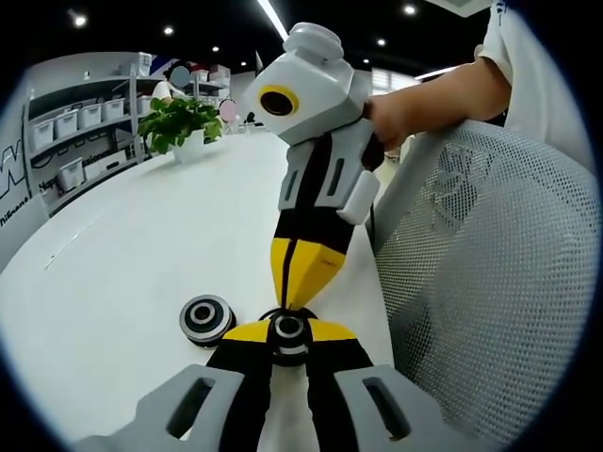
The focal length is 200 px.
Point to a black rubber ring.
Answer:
[288,332]

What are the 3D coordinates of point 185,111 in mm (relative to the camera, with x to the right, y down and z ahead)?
(-414, -434, 554)

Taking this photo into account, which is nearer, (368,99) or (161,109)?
(368,99)

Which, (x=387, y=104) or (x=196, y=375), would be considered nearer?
(x=196, y=375)

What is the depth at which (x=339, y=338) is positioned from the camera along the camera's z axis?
84mm

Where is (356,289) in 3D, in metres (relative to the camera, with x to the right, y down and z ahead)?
(0.055, 0.056, 0.173)

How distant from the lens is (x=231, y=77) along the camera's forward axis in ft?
13.80

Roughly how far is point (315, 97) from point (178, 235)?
24.5cm

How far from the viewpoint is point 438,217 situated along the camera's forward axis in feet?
0.56

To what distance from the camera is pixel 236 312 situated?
15.0cm

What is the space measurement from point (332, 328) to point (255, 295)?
9.0 cm

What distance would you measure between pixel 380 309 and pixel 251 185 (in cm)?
34.9

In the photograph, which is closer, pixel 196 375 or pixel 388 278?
pixel 196 375

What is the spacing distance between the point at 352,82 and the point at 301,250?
0.12 metres

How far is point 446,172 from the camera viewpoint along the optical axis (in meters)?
0.17

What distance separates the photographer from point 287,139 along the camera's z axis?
0.15 m

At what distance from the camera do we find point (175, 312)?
142 mm

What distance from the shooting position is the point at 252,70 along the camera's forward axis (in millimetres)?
4175
